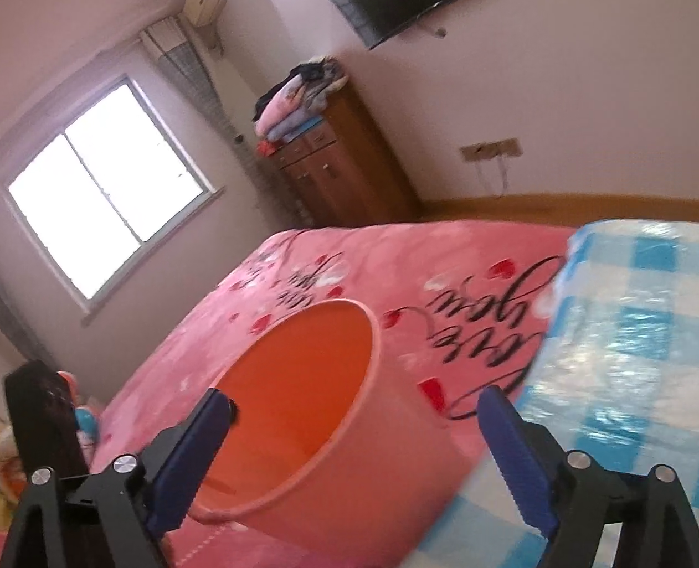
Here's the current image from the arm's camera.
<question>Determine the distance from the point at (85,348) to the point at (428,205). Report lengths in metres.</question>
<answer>2.824</answer>
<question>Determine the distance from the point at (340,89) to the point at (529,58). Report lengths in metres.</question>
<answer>1.089</answer>
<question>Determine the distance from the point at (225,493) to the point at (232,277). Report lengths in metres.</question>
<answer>1.519</answer>
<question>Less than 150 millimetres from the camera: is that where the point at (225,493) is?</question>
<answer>No</answer>
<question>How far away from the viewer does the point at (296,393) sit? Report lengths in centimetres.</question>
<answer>35.8</answer>
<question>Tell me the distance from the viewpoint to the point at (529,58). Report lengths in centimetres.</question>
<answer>98.5</answer>
